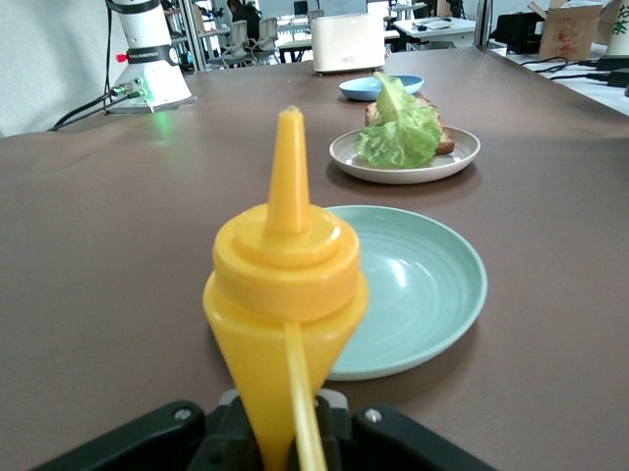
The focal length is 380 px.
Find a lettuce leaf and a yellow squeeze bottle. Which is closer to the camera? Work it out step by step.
Lettuce leaf: at (403, 141), depth ~ 50.3 cm
Yellow squeeze bottle: at (285, 294), depth ~ 8.3 cm
Compare the depths: 8.3 < 50.3
Closer to the camera: yellow squeeze bottle
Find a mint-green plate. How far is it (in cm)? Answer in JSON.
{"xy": [425, 272], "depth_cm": 30.3}
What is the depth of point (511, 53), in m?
1.344
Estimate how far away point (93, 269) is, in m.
0.367
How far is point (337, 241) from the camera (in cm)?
8.8
